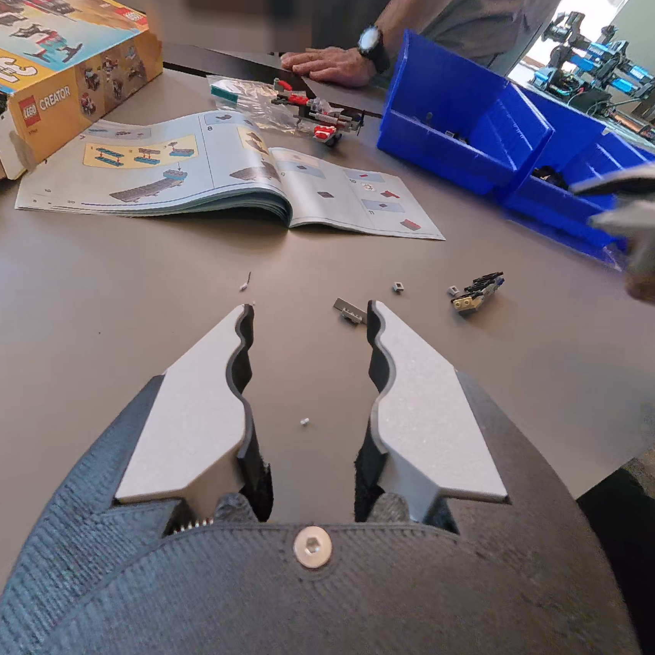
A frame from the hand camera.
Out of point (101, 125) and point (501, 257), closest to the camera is point (101, 125).
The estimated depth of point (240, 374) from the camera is 10 centimeters.
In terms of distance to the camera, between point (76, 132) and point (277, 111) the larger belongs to point (277, 111).
